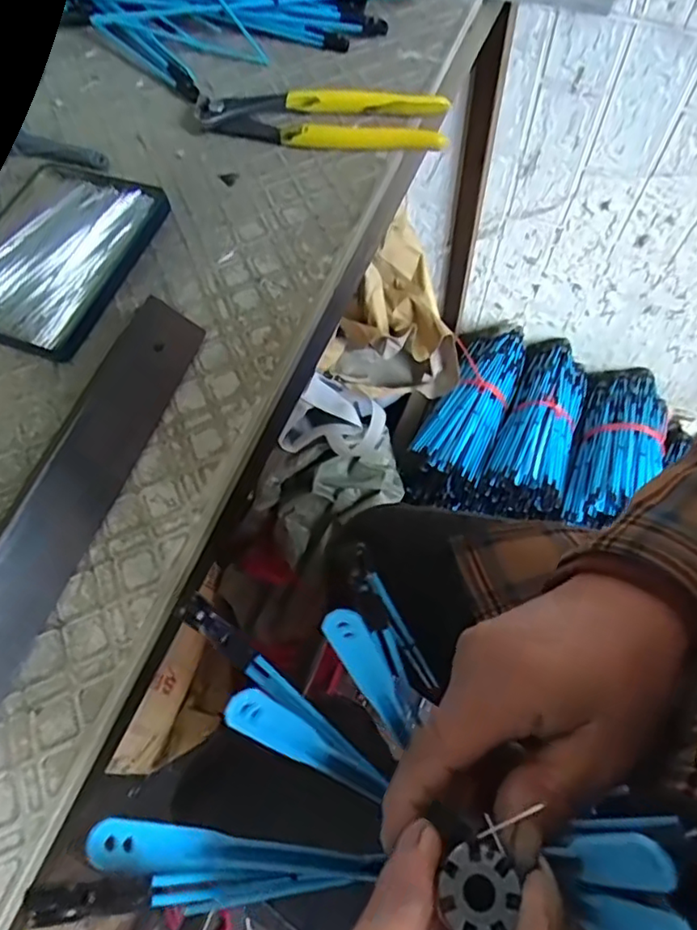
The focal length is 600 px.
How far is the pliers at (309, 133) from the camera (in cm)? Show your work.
Opposite edges: (198, 110), (448, 110)
Physical span across the line of sight ≈ 16.5 cm
Span in the image = 448 - 198 = 250 px
Depth = focal length × physical span / span in the image = 600 × 16.5 / 250 = 39.6 cm
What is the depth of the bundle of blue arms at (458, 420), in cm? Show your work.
Opposite edges: (498, 332), (429, 506)
Physical span across the line of sight ≈ 31.3 cm
Span in the image = √((498 - 429)² + (506 - 332)²) = 187 px
Depth = focal length × physical span / span in the image = 600 × 31.3 / 187 = 100.4 cm
